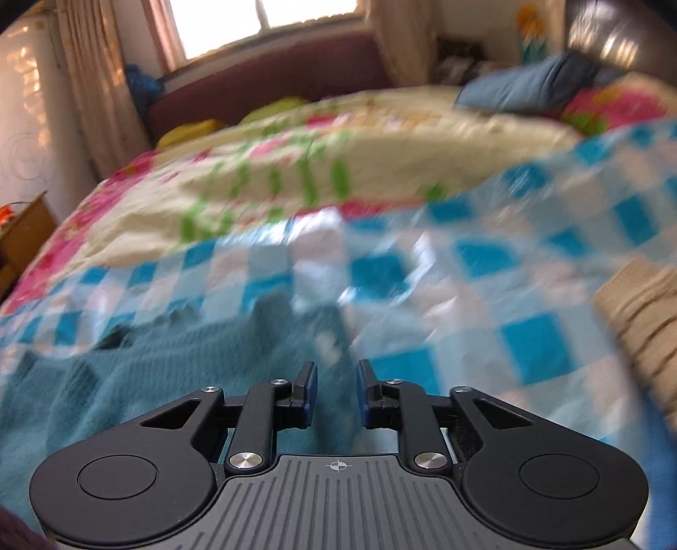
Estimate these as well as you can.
Estimate the distance from the camera to point (361,221). Give it in cm. Reply in plain English. -> The depth is 36.7 centimeters.
how far away is point (345,413) from point (145,325)
Give it in cm. Reply in plain English. -> Looks like 26.3 centimeters.
How much farther off is point (353,147) than point (504,361) (cm)? Reply in plain English. -> About 22.2 centimeters further away.
Which one's nearer, point (145,325) or point (345,138)? Reply in plain English. -> The nearer one is point (145,325).
